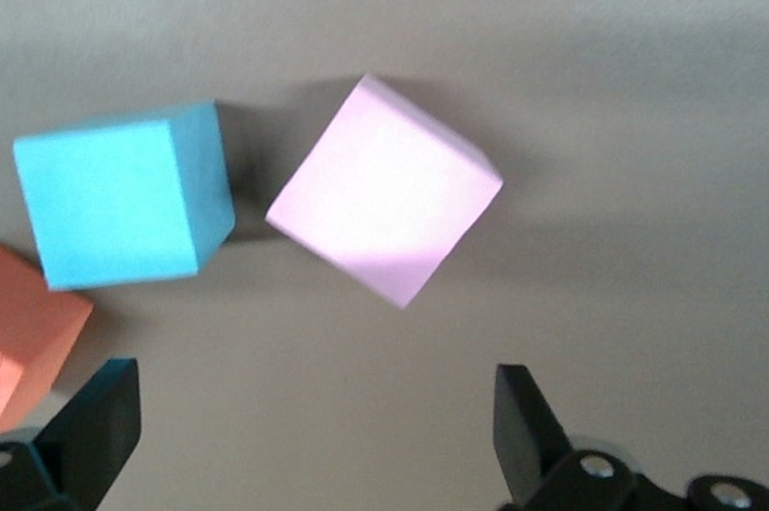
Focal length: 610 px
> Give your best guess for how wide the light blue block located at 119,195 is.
I'd estimate 0.080 metres.
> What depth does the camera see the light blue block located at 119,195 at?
I'd estimate 0.224 metres.
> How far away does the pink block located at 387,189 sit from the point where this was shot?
The camera is 0.214 metres from the pink block located at 387,189.
